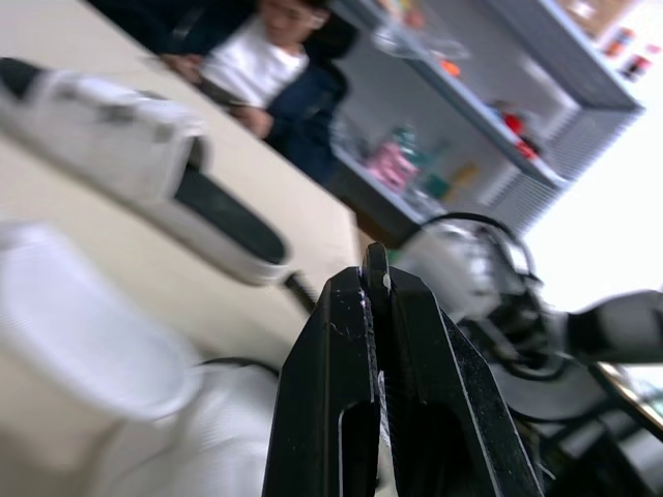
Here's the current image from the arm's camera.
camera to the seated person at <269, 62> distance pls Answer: 1171 millimetres
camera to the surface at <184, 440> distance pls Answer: 141 millimetres
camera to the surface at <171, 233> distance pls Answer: 322 millimetres
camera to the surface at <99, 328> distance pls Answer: 141 millimetres
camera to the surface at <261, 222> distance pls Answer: 398 millimetres
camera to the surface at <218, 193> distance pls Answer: 377 millimetres
